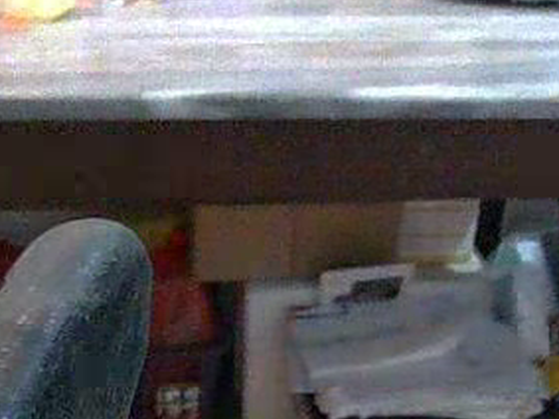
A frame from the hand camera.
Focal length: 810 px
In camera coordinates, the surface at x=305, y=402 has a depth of 994 millimeters.
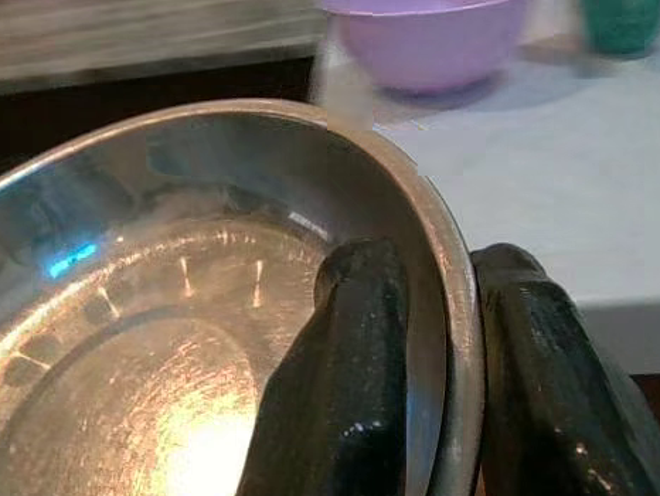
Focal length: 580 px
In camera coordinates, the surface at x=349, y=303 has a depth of 75 millimeters.
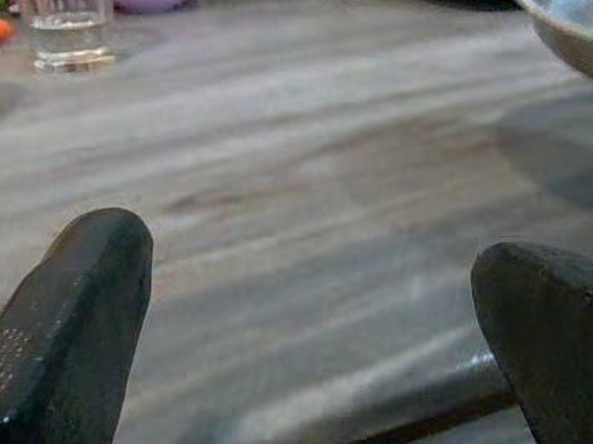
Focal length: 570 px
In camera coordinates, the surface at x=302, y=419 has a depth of 152 millimeters.
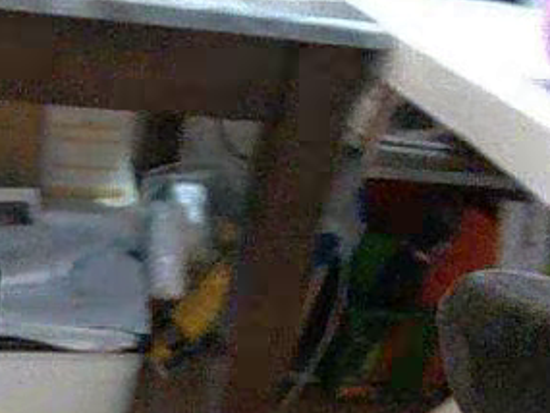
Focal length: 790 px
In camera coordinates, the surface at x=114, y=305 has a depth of 1001 millimeters.
